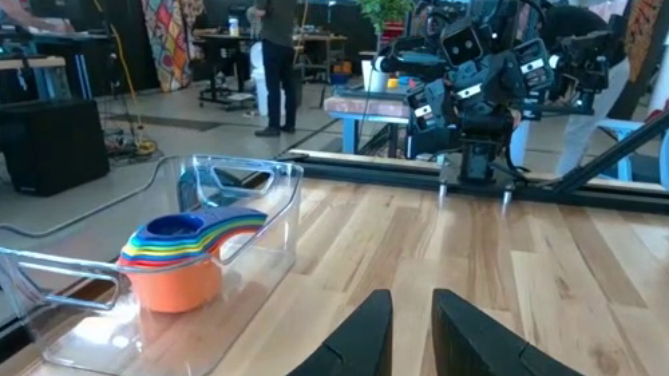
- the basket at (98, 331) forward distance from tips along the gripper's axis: 22.8 cm
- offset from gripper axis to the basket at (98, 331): left by 25.5 cm and down by 15.2 cm
